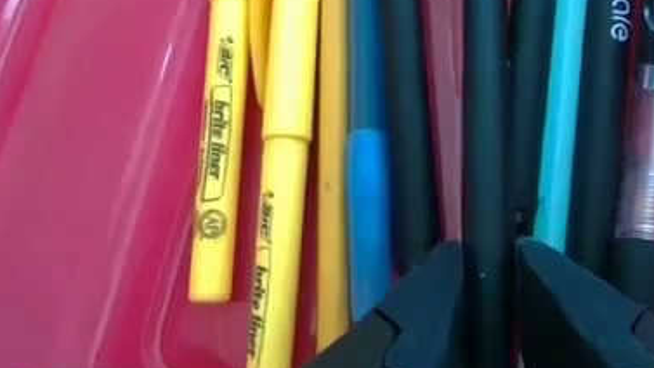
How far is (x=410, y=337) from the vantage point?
6.6cm

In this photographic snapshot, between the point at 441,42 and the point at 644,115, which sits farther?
the point at 441,42

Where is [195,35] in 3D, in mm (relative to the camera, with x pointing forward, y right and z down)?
(151, -33, -38)

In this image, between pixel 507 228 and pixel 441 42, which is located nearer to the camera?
pixel 507 228

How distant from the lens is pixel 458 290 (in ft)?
0.27

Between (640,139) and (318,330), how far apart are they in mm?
77

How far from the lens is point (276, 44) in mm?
129

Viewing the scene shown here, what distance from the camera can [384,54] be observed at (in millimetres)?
121

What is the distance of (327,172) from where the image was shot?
0.406ft

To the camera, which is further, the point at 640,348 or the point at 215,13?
the point at 215,13

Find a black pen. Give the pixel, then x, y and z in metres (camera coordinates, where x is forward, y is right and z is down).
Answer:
[484, 56], at (0.107, 0.031, -0.025)

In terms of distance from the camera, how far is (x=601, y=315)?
0.225 ft

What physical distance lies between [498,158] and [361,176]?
0.03 metres

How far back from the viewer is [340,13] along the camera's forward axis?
12.8cm

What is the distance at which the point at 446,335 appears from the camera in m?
0.07

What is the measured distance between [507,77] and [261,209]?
5.9 centimetres

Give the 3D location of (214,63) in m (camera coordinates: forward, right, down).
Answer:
(0.136, -0.026, -0.028)

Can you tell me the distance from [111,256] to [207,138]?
0.04 meters
